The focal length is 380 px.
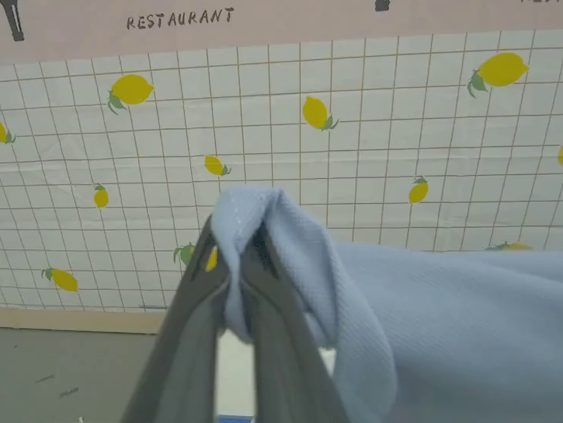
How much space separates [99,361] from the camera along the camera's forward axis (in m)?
0.786

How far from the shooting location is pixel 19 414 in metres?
0.674

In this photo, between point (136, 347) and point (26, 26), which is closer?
point (26, 26)

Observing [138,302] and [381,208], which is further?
[138,302]

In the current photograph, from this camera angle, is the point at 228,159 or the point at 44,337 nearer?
the point at 228,159

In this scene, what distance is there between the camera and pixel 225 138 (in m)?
0.663

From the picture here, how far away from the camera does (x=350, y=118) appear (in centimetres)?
65.6

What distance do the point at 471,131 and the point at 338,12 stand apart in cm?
29.2

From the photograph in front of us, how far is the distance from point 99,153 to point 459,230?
2.222ft

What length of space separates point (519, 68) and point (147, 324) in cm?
85.1

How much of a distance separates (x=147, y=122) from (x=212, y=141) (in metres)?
0.120

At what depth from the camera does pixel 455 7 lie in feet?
1.933

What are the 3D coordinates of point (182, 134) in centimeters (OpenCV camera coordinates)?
(-17.6, -13.7, 65.7)

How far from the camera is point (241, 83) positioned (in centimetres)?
62.3

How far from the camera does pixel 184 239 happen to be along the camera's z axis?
751mm

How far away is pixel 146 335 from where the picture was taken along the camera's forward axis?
851mm

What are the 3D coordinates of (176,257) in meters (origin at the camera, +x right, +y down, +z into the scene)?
(-0.216, 0.095, 0.769)

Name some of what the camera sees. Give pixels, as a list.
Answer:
- garment (501, 351)
